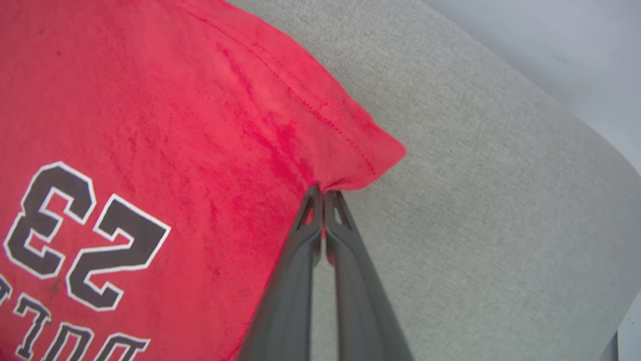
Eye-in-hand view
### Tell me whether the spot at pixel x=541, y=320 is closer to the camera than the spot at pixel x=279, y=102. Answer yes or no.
No.

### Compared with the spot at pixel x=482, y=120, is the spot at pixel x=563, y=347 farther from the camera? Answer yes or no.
Yes.

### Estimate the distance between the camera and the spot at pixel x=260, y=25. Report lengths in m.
0.159 metres.

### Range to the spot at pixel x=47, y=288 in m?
0.163 metres.

